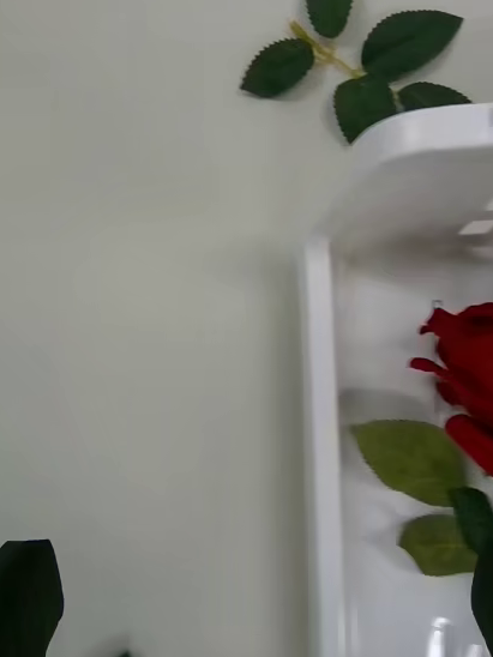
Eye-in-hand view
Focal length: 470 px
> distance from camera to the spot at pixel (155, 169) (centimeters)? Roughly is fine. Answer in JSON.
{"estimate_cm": 29}
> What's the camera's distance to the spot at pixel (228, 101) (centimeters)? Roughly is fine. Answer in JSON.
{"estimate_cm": 28}
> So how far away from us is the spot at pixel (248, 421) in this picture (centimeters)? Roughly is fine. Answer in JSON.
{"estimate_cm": 28}
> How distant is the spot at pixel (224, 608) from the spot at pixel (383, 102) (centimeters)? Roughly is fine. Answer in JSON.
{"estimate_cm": 31}
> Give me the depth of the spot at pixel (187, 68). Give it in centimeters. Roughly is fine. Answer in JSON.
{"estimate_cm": 28}
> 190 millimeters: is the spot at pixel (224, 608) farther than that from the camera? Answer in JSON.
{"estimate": true}
